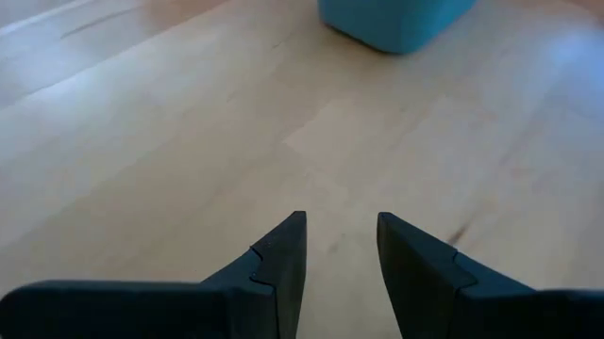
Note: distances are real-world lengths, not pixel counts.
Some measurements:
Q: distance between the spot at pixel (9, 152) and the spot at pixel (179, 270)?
12.5 cm
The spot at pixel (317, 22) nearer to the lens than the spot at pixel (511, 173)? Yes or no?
no
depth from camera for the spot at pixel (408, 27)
18.8 cm
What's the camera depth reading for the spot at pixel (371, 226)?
14.2 cm
